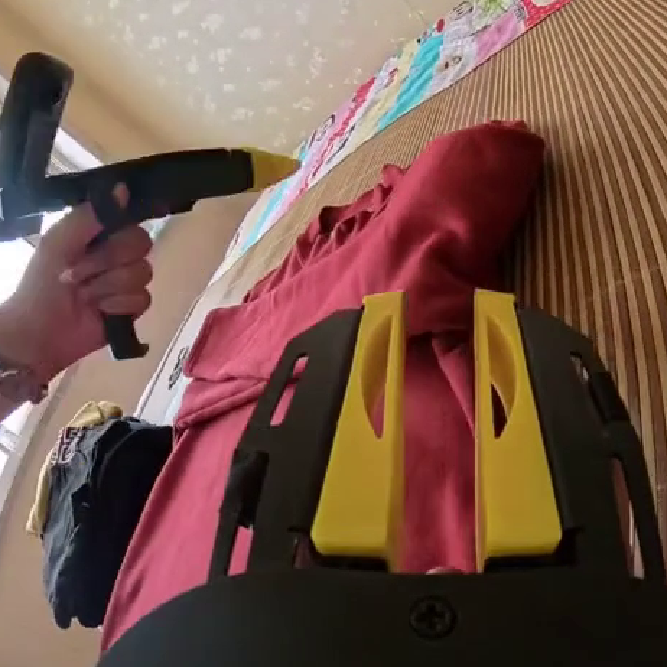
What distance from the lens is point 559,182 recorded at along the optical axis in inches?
8.64

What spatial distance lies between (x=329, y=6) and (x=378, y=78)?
36.5cm

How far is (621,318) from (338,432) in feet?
0.45

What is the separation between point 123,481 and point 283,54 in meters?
1.57

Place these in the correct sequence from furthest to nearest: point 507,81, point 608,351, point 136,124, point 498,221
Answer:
point 136,124, point 507,81, point 498,221, point 608,351

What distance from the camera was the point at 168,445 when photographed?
0.60 metres

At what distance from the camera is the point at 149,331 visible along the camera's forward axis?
175.9cm

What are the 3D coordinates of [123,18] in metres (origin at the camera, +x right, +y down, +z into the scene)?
(-1.074, -1.385, 1.426)

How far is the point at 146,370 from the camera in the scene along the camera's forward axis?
5.467 feet

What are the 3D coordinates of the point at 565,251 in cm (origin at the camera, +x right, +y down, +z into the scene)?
(12.2, -4.3, 18.8)

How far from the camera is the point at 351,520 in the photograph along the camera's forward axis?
0.217 feet

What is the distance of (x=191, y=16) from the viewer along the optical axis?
136.2cm

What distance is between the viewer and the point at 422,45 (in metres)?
1.03

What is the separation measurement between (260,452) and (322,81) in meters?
1.72

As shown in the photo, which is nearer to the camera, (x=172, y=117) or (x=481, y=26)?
(x=481, y=26)

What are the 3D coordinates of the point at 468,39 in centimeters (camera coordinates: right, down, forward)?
(27.4, -67.1, 73.0)

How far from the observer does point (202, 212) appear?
2057 mm

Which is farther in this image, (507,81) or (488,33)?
(488,33)

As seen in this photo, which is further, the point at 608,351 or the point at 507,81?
the point at 507,81

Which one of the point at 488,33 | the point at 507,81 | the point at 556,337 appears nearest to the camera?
the point at 556,337

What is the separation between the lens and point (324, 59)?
4.515 feet

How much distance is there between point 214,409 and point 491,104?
45.7 cm

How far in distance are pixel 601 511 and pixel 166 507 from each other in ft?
1.54
